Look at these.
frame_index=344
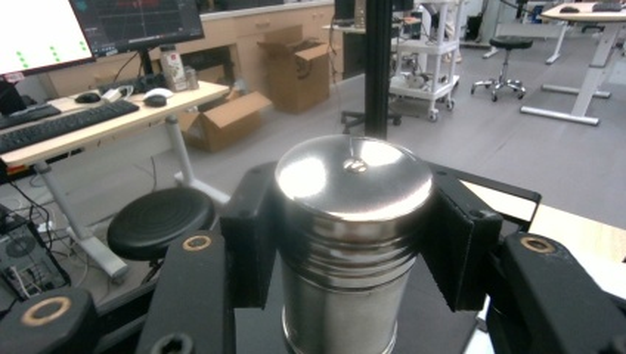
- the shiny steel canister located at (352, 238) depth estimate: 6 centimeters
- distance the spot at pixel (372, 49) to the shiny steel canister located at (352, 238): 141 centimeters
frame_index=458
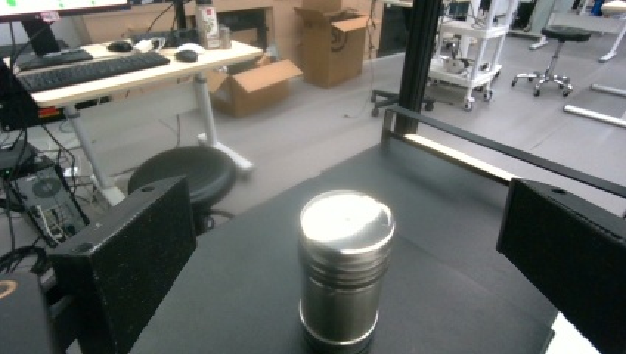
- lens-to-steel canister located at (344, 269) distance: 12 centimeters
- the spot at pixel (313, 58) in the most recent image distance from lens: 263 centimeters
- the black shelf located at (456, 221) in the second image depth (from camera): 25 centimeters
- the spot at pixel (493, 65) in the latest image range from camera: 252 centimeters
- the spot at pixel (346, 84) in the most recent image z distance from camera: 277 centimeters
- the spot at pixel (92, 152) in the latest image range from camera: 139 centimeters
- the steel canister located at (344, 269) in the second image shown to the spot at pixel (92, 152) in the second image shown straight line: 161 centimeters
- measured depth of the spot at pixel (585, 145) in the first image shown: 205 centimeters
